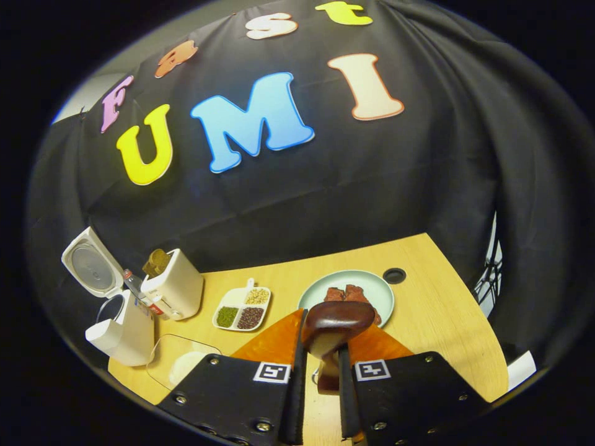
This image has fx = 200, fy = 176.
In this picture, how far from the camera is point 180,100? (in mm) No need to be exact.
Answer: 503 mm
In this picture, how far from the camera is point 284,303? (in mm) No need to be exact.
Answer: 450 mm
In this picture, how far from the camera is point 386,351? (in mm) No need to be exact.
Answer: 75 mm
In this picture, how far from the camera is point 190,98? (in mm) No need to be exact.
Answer: 502 mm
In this picture, how far from the camera is point 155,196? (in mm) No need to be exact.
Answer: 656 mm
In this picture, how far from the camera is point 385,95? (in mm) No need to be exact.
Answer: 456 mm
